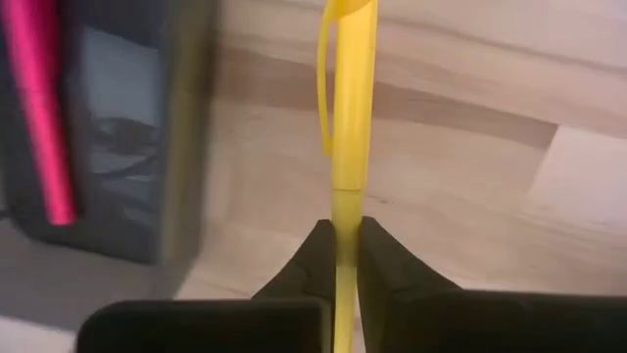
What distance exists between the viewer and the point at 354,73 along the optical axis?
0.090 metres

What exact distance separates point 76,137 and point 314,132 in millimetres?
135

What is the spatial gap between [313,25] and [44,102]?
143 millimetres

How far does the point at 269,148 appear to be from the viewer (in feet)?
0.553

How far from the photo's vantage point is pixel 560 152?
16.1 centimetres

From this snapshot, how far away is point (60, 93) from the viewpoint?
0.560 feet

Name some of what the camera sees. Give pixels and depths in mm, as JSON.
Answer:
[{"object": "yellow marker", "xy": [349, 108], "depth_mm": 92}, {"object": "pink marker", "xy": [38, 117], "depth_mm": 162}, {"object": "barrel", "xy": [341, 221], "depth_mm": 98}]

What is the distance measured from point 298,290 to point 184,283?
0.169 metres

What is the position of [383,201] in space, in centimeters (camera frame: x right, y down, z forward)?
(4.0, 1.2, 17.3)

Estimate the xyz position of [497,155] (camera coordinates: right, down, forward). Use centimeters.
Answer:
(9.7, -1.2, 16.3)

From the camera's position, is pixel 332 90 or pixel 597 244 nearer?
pixel 332 90

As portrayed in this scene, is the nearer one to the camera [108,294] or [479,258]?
[479,258]

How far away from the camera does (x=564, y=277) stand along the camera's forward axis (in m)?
0.183

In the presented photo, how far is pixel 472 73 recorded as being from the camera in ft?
0.499

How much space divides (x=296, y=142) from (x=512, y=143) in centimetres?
11.1

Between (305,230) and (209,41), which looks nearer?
(209,41)

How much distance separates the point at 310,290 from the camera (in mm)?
60

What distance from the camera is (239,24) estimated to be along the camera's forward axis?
0.497ft
